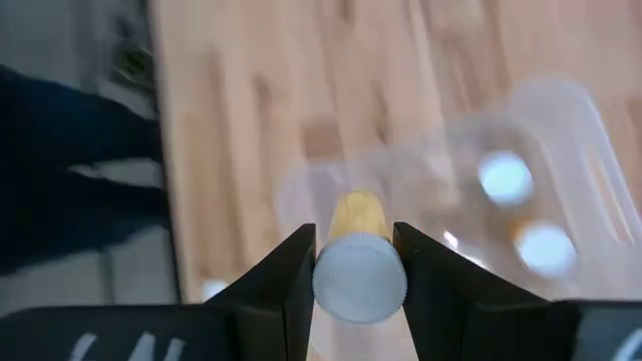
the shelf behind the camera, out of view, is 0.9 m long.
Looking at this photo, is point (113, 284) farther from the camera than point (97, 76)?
no
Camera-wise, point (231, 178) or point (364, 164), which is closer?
point (364, 164)
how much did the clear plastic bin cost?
can't tell from a photo
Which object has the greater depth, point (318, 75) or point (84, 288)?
point (84, 288)
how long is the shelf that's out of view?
the shelf is 0.9 m long.
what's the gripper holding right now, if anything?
it's holding a small yellowish bottle or vial with a white top.
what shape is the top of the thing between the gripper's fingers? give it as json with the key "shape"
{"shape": "round"}
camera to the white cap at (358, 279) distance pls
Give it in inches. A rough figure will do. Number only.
3
